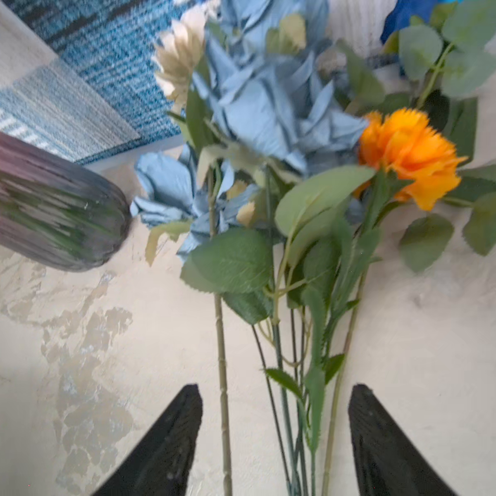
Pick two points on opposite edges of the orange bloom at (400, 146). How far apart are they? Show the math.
Physical size ~ 6.2 cm
Endpoints: (370, 113), (445, 194)
Size in pixels = sqrt((445 - 370)**2 + (194 - 113)**2) = 110 px
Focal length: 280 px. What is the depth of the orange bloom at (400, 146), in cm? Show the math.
Distance from the camera = focal length * physical size / size in pixels = 280 * 6.2 / 110 = 15.8 cm
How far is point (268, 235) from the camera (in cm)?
15.6
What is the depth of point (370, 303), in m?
0.199
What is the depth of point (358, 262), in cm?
15.9
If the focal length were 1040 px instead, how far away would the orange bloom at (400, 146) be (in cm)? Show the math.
Distance from the camera = focal length * physical size / size in pixels = 1040 * 6.2 / 110 = 58.6 cm
